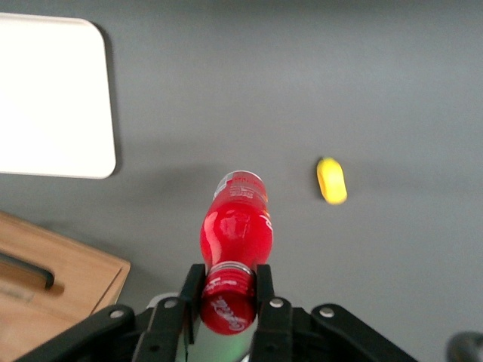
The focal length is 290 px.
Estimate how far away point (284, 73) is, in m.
0.492
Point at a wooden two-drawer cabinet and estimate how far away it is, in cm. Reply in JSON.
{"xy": [45, 294], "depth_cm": 47.8}
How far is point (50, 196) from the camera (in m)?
0.571
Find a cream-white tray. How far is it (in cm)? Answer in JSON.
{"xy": [53, 90], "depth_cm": 49.8}
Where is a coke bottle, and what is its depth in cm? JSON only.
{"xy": [235, 225], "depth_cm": 17.3}
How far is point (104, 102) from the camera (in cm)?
50.5
